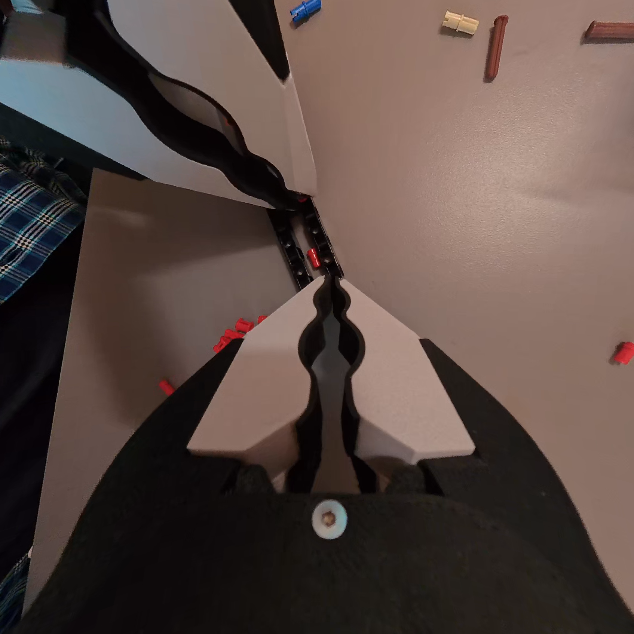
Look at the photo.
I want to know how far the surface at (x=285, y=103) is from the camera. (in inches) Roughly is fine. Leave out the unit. 4
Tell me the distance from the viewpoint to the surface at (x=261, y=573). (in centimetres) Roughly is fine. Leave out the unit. 4
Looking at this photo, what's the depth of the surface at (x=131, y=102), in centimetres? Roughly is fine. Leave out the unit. 8
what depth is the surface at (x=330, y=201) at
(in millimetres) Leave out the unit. 158
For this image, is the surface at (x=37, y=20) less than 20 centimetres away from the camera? Yep.
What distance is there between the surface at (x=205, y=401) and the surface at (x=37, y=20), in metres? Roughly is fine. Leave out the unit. 0.10
